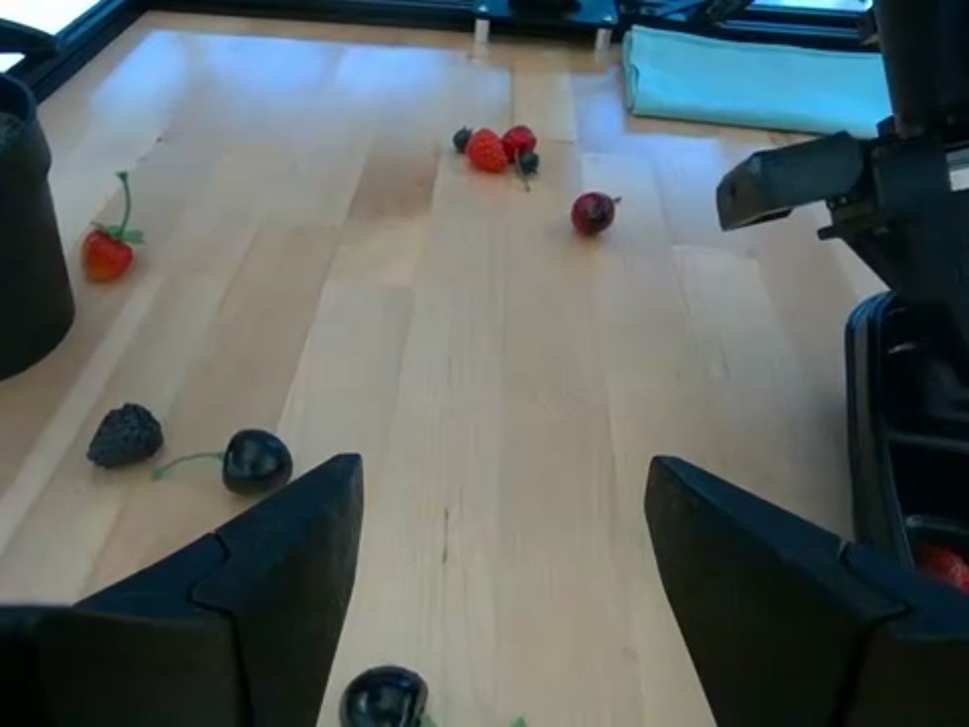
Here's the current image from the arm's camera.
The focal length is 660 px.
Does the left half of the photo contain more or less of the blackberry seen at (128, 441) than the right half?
more

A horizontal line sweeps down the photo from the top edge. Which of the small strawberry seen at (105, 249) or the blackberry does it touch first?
the small strawberry

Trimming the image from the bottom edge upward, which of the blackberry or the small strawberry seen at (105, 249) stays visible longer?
the small strawberry

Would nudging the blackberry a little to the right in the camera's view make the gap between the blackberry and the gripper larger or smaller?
smaller

